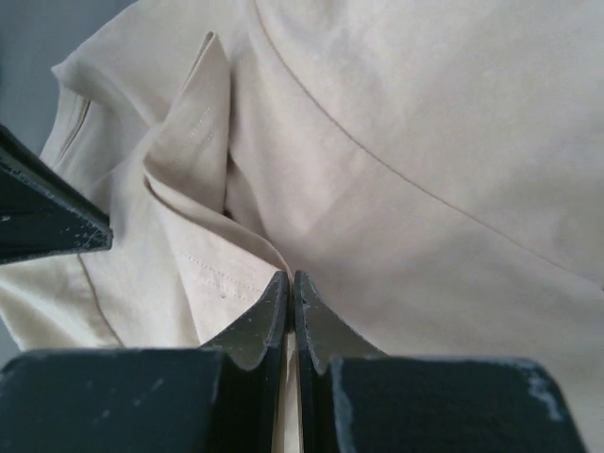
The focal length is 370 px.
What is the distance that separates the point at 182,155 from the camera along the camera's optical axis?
0.169m

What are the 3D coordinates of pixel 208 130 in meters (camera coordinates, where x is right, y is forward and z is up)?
(-0.043, 0.171, 0.046)

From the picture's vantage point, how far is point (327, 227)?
0.161m

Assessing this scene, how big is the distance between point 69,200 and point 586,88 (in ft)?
0.747

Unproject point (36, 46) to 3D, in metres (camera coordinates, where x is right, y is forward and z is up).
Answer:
(-0.189, 0.260, 0.130)

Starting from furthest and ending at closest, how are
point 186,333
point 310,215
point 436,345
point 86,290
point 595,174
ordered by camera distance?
point 86,290 → point 186,333 → point 310,215 → point 436,345 → point 595,174

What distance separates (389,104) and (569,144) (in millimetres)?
63

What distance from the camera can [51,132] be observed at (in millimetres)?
255

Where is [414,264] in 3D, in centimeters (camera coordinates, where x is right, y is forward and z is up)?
(4.4, 14.5, -1.4)

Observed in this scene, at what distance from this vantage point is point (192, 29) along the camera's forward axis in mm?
189

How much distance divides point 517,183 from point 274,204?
0.323 feet

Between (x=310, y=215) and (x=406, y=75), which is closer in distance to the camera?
(x=406, y=75)

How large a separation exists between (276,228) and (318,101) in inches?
2.34

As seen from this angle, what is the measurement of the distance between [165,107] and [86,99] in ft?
0.266

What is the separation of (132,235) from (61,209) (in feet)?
0.125

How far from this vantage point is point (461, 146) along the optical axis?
5.30 inches

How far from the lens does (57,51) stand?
249 mm

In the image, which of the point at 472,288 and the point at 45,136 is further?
the point at 45,136

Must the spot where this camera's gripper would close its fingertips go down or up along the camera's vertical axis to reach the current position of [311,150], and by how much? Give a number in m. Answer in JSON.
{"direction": "up", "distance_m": 0.055}

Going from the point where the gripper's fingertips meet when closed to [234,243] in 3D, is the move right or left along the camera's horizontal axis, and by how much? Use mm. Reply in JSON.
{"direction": "left", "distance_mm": 25}

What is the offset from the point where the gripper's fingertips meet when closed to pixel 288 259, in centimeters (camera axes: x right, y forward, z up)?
(-0.3, 2.1, 0.7)

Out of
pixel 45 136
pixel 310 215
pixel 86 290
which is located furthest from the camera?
pixel 45 136

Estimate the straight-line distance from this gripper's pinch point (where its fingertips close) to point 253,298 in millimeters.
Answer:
24

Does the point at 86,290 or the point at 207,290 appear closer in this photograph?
the point at 207,290

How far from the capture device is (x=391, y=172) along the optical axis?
0.147 m

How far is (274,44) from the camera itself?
16.8 centimetres

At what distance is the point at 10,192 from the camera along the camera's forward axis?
0.570 ft
